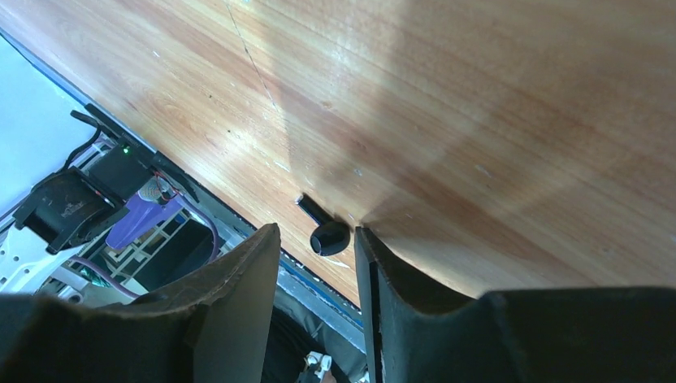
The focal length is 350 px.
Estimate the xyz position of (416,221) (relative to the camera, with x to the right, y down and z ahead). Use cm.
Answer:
(2.5, 0.9, 11.1)

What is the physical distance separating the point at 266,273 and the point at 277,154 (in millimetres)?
52

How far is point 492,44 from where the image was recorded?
5.0 centimetres

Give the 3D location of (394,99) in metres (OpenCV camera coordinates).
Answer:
(0.012, -0.019, 0.072)

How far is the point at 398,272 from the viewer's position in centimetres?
8.9

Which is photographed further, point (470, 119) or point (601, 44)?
point (470, 119)

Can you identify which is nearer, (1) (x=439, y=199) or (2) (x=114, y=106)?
(1) (x=439, y=199)

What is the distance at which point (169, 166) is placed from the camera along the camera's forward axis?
1.422 feet

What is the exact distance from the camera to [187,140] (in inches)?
9.55

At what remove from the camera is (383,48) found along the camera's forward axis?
6.3cm

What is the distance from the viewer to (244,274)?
9.2 centimetres

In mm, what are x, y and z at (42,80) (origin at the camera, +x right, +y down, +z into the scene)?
(-524, -198, 603)

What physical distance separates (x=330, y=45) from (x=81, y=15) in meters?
0.172

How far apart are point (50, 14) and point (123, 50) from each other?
0.305 feet

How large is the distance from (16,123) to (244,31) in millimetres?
762

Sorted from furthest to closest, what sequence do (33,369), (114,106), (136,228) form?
(136,228) → (114,106) → (33,369)

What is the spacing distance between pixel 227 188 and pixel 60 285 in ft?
2.424

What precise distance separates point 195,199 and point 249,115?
383 millimetres

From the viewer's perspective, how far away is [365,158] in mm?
100

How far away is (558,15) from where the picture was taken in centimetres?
4.2

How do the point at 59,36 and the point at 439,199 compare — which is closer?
the point at 439,199

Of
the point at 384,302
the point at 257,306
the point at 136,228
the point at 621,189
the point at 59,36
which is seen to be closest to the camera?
the point at 621,189

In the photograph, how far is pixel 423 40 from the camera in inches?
2.23
